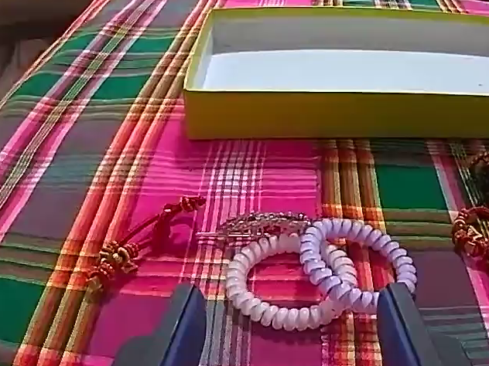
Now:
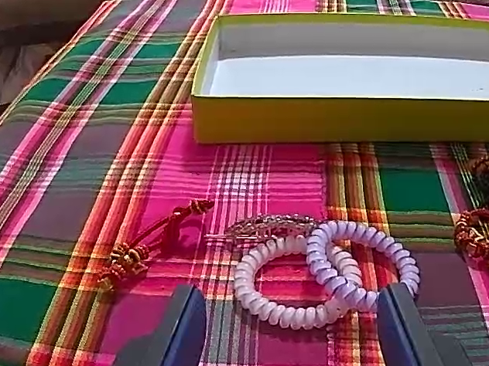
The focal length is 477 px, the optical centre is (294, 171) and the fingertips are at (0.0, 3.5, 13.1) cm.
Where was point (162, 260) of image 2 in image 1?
[152, 258]
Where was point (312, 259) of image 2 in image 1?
[306, 259]
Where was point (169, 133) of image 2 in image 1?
[161, 128]
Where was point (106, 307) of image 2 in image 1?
[95, 307]
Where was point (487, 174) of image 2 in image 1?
[485, 171]
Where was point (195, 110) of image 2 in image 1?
[187, 105]
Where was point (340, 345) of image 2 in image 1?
[335, 347]
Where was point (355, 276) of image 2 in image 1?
[350, 276]
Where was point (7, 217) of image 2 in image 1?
out of view
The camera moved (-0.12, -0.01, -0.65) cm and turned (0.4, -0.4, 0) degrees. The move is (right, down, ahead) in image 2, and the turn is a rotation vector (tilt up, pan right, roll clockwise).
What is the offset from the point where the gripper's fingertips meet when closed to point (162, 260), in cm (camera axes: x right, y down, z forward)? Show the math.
In image 1: (152, 258)
Lens distortion: small
With the camera's turn undone = (152, 258) rotated by (-0.4, 0.4, 0) degrees = (155, 261)
Disparity in x = 155 − 162 = -7 px, too small to triangulate
Depth by eye ≈ 22.1 cm
Right of the camera ≈ -6.4 cm
Down from the camera ≈ 4.3 cm
From the fingertips = (right, down, depth) − fingertips = (-6.4, 4.3, 22.1) − (0.0, 3.5, 13.1) = (-6.4, 0.8, 9.0) cm
Between the fingers? no
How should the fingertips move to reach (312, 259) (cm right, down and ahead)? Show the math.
In image 1: (306, 259)
Lens distortion: small
With the camera's turn undone = (306, 259) rotated by (-0.4, 0.4, 0) degrees = (309, 262)
Disparity in x = 309 − 312 = -3 px, too small to triangulate
Depth by eye ≈ 20.0 cm
Right of the camera = (x − centre x) × depth ÷ focal length = (312 − 294) × 20.0 ÷ 477 = 0.8 cm
Down from the camera = (y − centre y) × depth ÷ focal length = (259 − 171) × 20.0 ÷ 477 = 3.7 cm
From the fingertips = (right, down, depth) − fingertips = (0.8, 3.7, 20.0) − (0.0, 3.5, 13.1) = (0.8, 0.2, 6.9) cm
Between the fingers? no
